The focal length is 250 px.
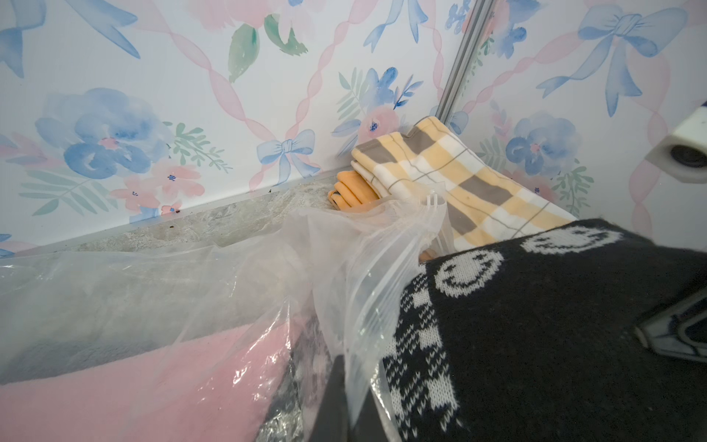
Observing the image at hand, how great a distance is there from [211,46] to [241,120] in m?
0.119

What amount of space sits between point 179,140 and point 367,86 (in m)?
0.417

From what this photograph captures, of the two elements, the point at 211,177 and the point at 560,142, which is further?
the point at 560,142

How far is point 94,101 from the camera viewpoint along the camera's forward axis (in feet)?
1.186

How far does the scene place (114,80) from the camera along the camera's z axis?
360 millimetres

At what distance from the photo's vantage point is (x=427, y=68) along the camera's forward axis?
661 millimetres

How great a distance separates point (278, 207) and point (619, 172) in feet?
2.320

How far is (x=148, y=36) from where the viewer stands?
1.150ft

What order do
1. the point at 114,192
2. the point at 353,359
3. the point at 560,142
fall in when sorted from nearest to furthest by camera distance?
the point at 353,359
the point at 114,192
the point at 560,142

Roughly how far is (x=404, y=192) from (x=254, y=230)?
30.8 cm

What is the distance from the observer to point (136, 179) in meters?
0.448

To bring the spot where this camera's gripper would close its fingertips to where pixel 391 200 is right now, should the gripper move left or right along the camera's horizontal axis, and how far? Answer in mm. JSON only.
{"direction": "right", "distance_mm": 87}

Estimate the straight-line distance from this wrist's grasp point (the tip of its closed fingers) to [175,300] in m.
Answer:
0.397

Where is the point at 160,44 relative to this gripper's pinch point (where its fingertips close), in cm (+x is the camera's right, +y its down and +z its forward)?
(-27.6, -29.8, 26.7)

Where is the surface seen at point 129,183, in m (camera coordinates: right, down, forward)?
(-0.395, -0.070, 0.445)

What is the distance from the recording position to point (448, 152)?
0.608 m

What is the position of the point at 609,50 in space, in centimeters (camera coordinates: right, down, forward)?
(49.2, -30.9, 46.6)

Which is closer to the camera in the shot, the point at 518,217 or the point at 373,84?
the point at 518,217

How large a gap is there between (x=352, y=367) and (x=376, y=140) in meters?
0.562

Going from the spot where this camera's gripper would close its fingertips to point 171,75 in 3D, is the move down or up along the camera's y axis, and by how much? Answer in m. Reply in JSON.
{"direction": "up", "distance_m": 0.271}

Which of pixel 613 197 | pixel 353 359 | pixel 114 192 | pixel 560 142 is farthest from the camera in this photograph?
pixel 560 142

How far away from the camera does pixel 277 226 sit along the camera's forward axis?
50.5cm

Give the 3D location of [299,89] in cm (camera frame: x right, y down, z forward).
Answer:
(-10.1, -26.2, 51.2)

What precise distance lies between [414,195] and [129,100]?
0.495m

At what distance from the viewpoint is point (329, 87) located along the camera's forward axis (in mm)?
544

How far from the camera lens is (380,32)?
525 millimetres
